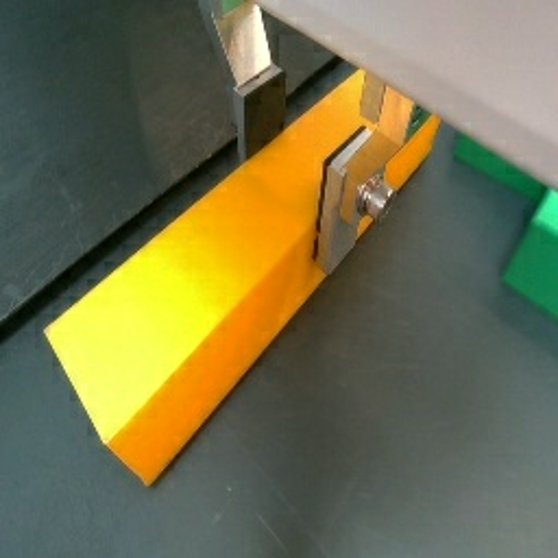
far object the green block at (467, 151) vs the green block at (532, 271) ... the green block at (467, 151)
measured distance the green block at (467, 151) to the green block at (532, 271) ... 3.0 inches
